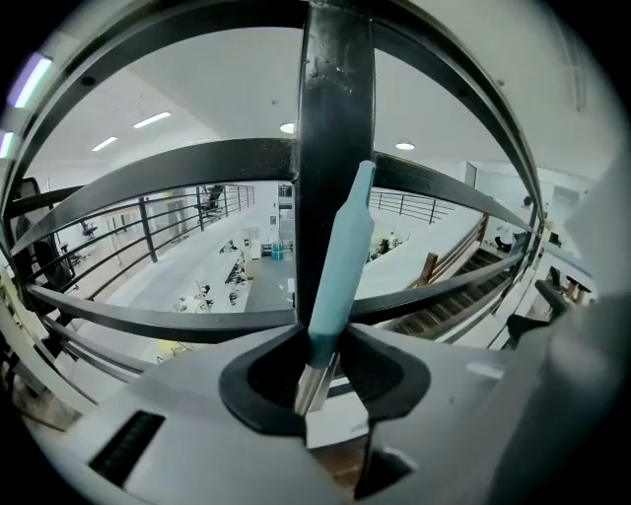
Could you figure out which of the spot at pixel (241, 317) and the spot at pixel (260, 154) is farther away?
The spot at pixel (241, 317).

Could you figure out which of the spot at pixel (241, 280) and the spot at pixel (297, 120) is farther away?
The spot at pixel (241, 280).

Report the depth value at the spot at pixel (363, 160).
9.5 centimeters.

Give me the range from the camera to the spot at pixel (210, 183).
8.9 centimeters.

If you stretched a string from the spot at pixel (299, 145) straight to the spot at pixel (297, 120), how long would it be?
1.8 centimeters.

